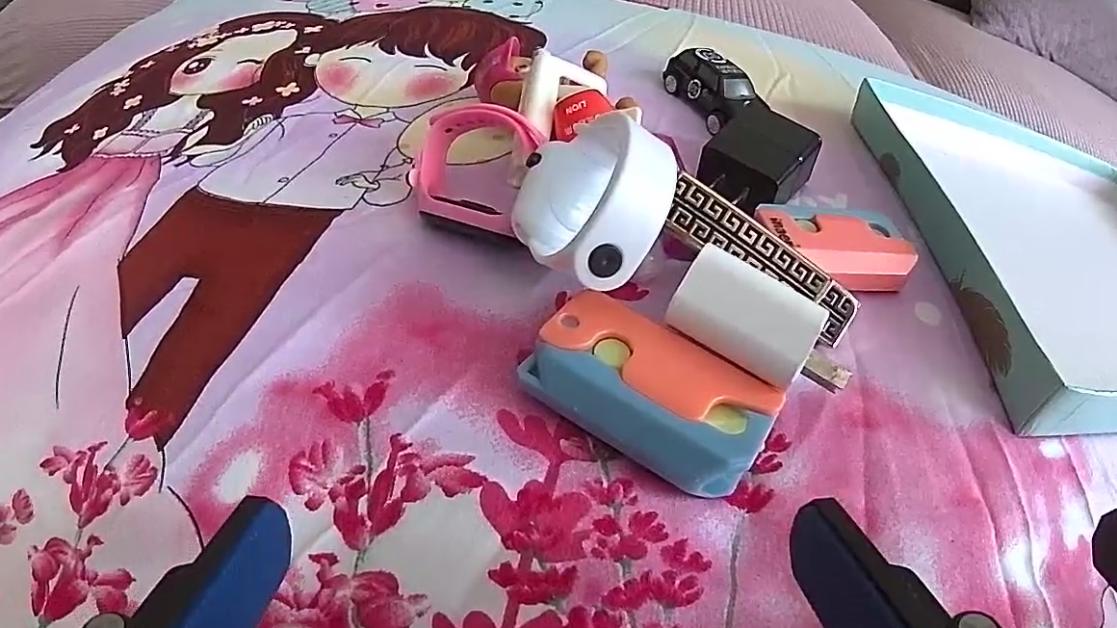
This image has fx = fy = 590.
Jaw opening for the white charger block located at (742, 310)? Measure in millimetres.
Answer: 26 millimetres.
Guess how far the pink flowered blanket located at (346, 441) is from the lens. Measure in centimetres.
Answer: 15.5 centimetres.
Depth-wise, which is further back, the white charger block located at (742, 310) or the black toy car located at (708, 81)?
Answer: The black toy car.
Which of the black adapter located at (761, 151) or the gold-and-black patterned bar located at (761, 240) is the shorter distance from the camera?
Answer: The gold-and-black patterned bar.
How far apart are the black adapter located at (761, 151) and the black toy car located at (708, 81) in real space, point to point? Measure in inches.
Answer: 2.9 inches.
